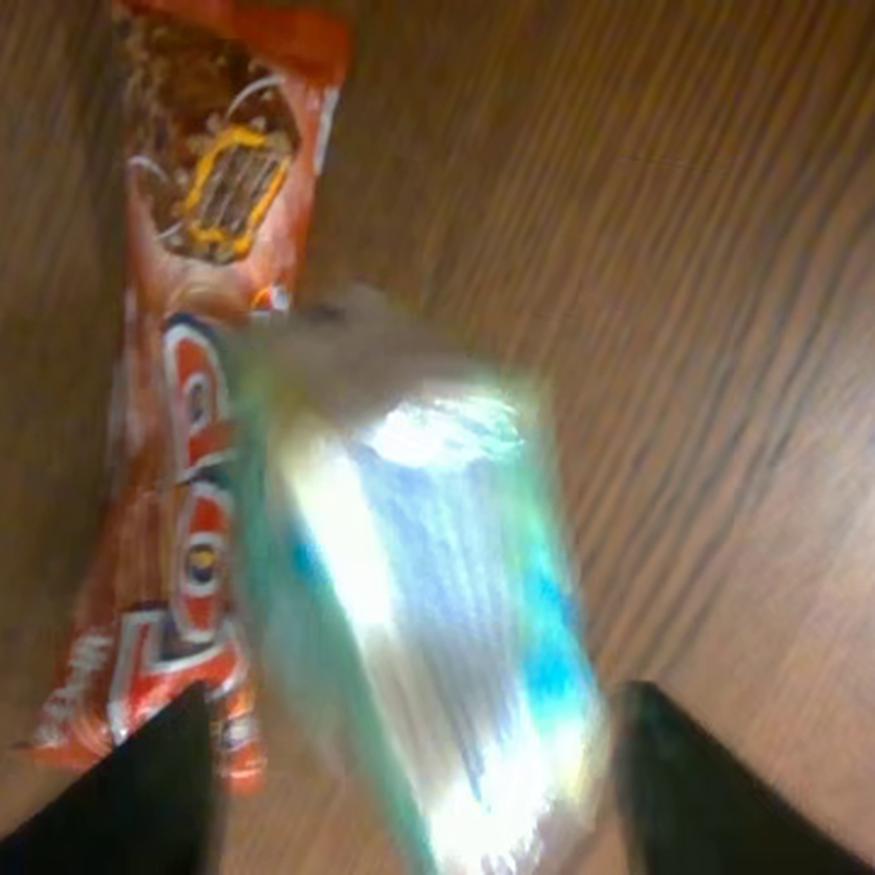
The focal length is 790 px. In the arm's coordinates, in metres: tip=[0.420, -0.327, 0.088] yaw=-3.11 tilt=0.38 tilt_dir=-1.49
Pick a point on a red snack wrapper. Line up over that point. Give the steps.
Red snack wrapper: pixel (236, 71)
Spot straight below the gripper: (425, 558)
Error right in the image ≈ -0.039 m
Error up in the image ≈ 0.107 m
Image right, in the arm's axes = (cos(yaw), sin(yaw)) = (cos(-3.11), sin(-3.11)) = (-1.000, -0.032)
Image up, in the arm's axes = (-sin(yaw), cos(yaw)) = (0.032, -1.000)
Move = error right · image right + error up · image up = -0.039 · (-1.000, -0.032) + 0.107 · (0.032, -1.000) = (0.042, -0.106) m
Target = tip + move = (0.420, -0.327) + (0.042, -0.106) = (0.462, -0.433) m
Length of the move = √(0.042² + (-0.106)²) = 0.114 m
Lined up before moving (within 0.02 m)? 0.114 ≥ 0.02, so no
